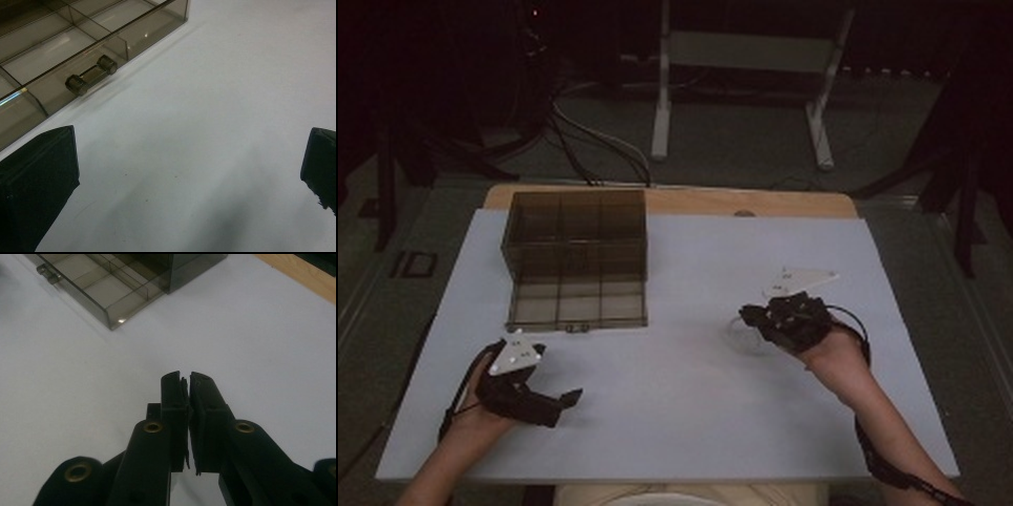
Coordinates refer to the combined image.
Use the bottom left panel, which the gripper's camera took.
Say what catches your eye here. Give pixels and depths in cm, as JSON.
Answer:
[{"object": "box", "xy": [118, 280], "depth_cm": 30.5}]

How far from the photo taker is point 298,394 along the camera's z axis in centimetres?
24.3

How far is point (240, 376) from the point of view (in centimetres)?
24.8

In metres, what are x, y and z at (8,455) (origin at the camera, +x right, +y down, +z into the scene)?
(-0.137, 0.064, 0.189)

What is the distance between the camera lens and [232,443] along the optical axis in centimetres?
6.8

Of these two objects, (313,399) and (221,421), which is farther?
(313,399)

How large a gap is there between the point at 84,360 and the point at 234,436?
207 mm

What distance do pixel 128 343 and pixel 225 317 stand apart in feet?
0.415

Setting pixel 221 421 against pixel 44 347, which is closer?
pixel 221 421

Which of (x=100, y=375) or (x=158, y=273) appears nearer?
(x=100, y=375)

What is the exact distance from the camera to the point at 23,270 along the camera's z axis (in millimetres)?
301

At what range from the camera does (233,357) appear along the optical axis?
0.259m

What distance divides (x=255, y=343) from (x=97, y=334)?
18.6cm

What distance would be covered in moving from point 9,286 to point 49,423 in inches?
7.96

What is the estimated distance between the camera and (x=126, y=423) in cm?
21.1

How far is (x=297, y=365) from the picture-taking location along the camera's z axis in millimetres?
261

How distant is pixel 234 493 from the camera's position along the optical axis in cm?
6.8

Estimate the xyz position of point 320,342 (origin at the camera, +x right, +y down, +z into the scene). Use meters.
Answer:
(0.186, -0.045, 0.281)
